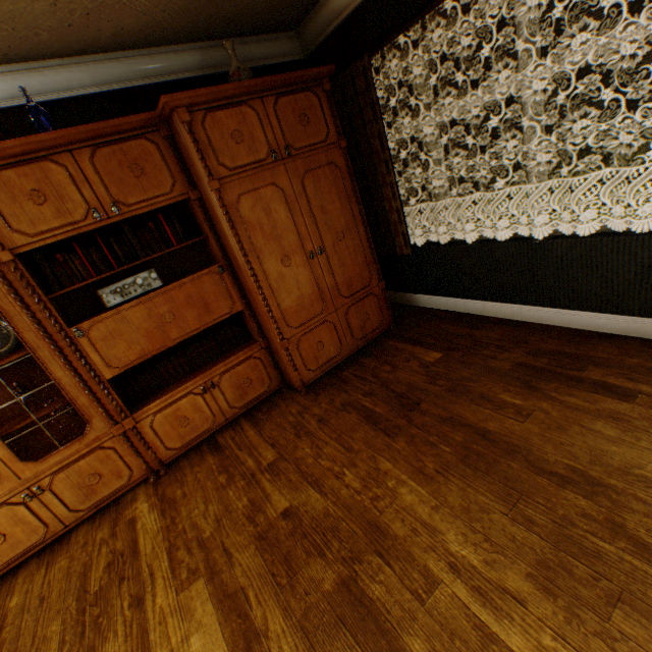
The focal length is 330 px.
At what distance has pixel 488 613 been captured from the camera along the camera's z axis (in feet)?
4.42

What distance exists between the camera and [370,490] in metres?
2.04

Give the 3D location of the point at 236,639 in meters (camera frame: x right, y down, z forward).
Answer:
(-0.43, 1.50, 1.56)

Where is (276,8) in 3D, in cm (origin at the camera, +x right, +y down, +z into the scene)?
(-43, -279, 287)

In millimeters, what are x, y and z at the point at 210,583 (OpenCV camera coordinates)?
(-655, 1458, 1848)

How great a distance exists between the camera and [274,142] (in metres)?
2.67

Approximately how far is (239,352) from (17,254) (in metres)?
1.69

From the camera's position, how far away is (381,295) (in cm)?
360

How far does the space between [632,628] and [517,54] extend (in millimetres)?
3220

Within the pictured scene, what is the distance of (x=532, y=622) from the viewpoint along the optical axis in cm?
128

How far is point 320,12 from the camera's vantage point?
10.2 feet

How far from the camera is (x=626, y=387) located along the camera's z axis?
2.08 m

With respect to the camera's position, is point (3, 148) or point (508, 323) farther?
point (508, 323)

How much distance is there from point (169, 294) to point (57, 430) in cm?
145

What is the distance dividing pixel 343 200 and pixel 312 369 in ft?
5.48

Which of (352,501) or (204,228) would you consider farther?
(204,228)

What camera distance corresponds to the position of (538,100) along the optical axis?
2.33 m

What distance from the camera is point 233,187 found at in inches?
100

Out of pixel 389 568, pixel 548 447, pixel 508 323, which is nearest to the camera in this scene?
pixel 389 568

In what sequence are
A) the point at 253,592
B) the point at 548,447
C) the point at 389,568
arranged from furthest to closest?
the point at 548,447, the point at 253,592, the point at 389,568

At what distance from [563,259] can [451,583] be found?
2410mm

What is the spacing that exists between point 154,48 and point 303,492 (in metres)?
3.77

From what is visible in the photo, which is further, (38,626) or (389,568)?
(38,626)
